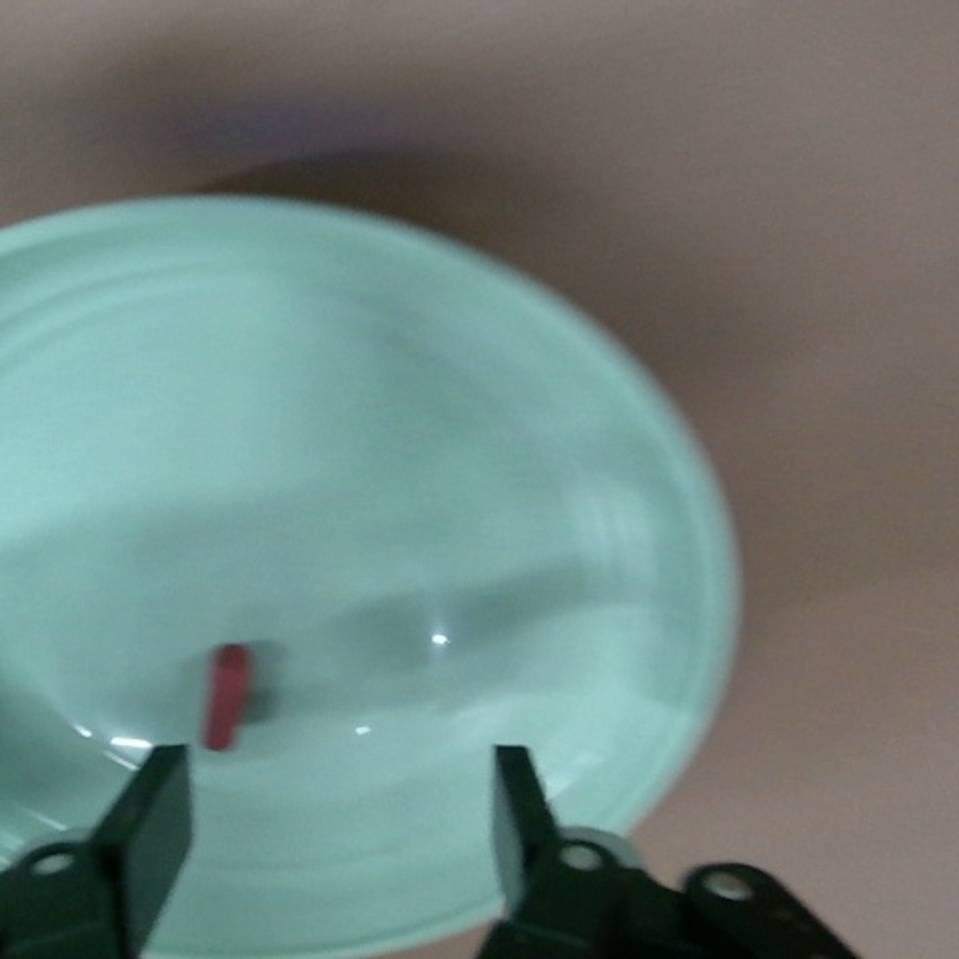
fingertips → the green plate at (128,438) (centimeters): 8
